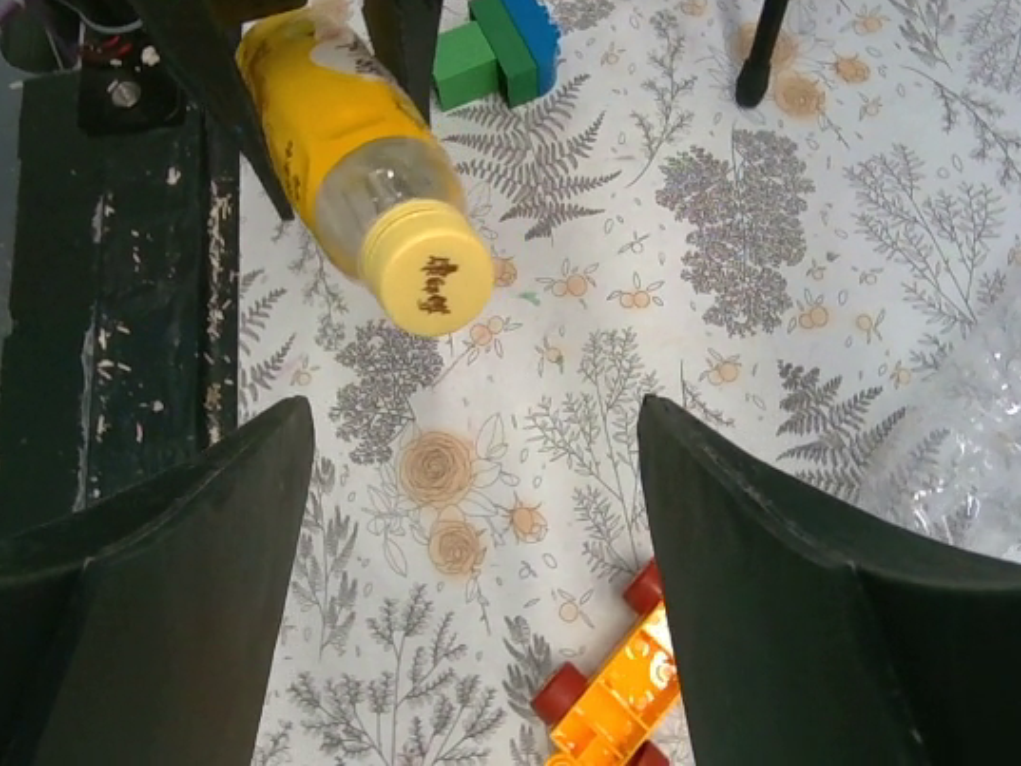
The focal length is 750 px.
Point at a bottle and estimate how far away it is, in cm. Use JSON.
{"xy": [371, 181], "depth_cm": 19.8}
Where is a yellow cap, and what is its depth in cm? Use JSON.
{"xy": [426, 267], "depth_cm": 17.8}
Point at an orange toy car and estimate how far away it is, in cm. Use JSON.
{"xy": [603, 719], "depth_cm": 33.1}
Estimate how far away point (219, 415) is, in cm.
42.8
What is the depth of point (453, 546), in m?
0.382
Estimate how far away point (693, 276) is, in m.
0.419
